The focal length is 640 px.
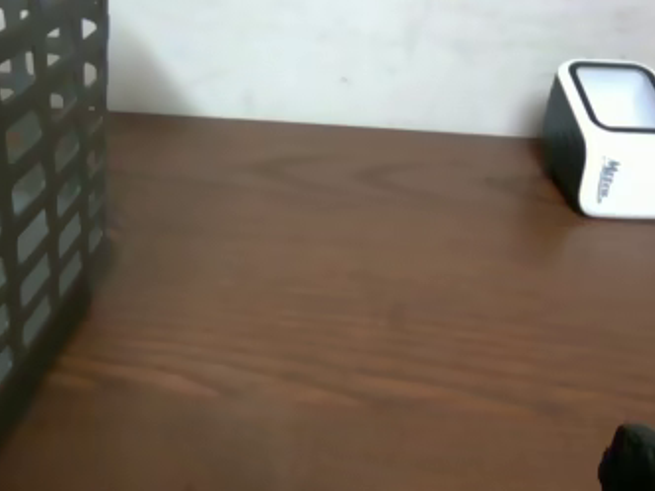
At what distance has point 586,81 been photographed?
0.521 m

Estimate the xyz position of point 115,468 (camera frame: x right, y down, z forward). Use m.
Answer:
(-0.096, 0.100, 0.283)

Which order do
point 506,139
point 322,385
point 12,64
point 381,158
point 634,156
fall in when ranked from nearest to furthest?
point 12,64 → point 322,385 → point 634,156 → point 381,158 → point 506,139

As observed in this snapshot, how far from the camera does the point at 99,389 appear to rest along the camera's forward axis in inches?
12.55

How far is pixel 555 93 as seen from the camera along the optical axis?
1.774ft

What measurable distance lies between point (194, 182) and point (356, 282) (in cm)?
17.2

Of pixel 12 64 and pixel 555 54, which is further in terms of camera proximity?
pixel 555 54

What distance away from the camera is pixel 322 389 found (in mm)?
333

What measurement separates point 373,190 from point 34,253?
1.004 feet

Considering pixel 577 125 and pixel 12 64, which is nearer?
pixel 12 64

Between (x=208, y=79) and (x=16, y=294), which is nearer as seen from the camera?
(x=16, y=294)

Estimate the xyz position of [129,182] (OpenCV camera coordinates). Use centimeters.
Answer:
(-15.7, -5.0, 49.7)

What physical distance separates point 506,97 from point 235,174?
0.268 meters

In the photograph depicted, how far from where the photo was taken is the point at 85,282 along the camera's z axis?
34.6cm

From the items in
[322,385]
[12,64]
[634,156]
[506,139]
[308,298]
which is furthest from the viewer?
[506,139]

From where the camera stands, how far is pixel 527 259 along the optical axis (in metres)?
0.450

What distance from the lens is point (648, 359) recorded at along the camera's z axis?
1.231 ft

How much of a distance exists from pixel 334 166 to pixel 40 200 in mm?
319

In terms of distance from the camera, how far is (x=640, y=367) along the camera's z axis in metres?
0.370

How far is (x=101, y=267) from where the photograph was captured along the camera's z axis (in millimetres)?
404

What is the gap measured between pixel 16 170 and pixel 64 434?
0.437 feet

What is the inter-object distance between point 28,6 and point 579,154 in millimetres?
401

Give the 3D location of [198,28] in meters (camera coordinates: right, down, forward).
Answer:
(-0.118, -0.197, 0.571)
